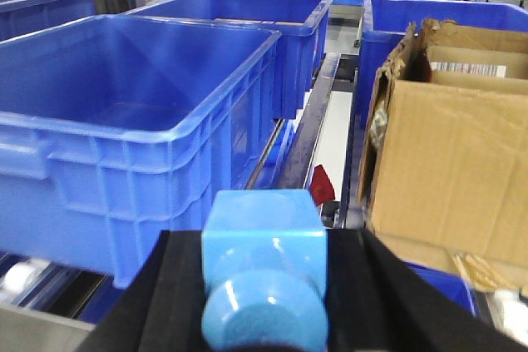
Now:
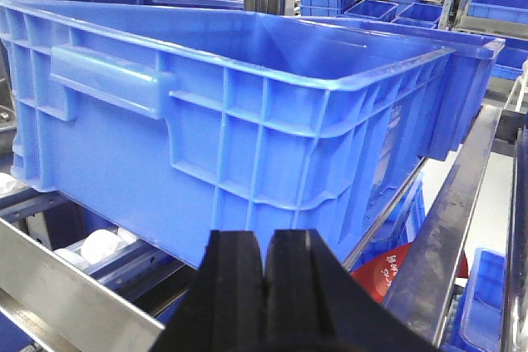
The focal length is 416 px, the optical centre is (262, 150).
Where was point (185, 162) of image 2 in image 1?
[76, 203]
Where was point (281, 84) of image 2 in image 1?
[135, 143]
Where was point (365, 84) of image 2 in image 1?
[196, 125]
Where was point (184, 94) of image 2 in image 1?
[60, 154]
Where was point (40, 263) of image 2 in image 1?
out of view
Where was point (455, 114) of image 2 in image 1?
[294, 81]
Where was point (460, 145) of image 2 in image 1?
[304, 103]
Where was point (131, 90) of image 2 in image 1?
[15, 161]
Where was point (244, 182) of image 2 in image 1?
[126, 208]
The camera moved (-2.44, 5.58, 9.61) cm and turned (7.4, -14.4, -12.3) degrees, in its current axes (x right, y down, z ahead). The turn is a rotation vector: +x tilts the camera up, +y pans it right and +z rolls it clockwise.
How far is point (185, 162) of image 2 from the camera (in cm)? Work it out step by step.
Match in image 1: (76, 203)
Lens distortion: small
Without the rotation = (76, 203) rotated by (-7.4, 14.4, 12.3) degrees = (176, 224)
Shift in y = 224 − 162 = 62 px
Pixels from centre = 224 − 150 = 74 px
Depth = (focal length × move down − pixels from centre × move ahead) / shift = (416 × 5.58 − 74 × 9.61) / 62 = (2321.28 − 711.14) / 62 = 1610.14 / 62 = 26.0 cm
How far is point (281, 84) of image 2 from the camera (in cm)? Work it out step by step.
Match in image 1: (135, 143)
Lens distortion: small
Without the rotation = (135, 143) rotated by (-7.4, 14.4, 12.3) degrees = (241, 181)
Shift in y = 181 − 84 = 97 px
Pixels from centre = 181 − 150 = 31 px
Depth = (focal length × move down − pixels from centre × move ahead) / shift = (416 × 5.58 − 31 × 9.61) / 97 = (2321.28 − 297.91) / 97 = 2023.37 / 97 = 20.9 cm
